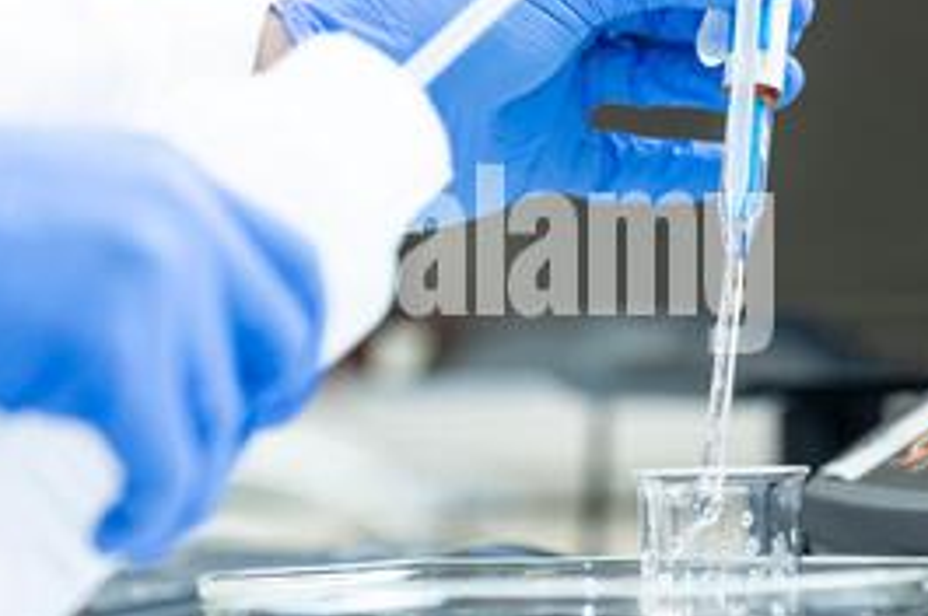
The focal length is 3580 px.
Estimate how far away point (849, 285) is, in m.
1.183
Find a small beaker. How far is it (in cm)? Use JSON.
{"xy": [719, 575], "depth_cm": 80.2}
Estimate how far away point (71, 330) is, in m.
0.734
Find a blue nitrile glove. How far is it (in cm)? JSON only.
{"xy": [562, 43], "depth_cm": 102.3}
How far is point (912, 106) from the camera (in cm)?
117.4
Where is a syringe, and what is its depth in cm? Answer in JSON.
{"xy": [751, 134], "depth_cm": 91.2}
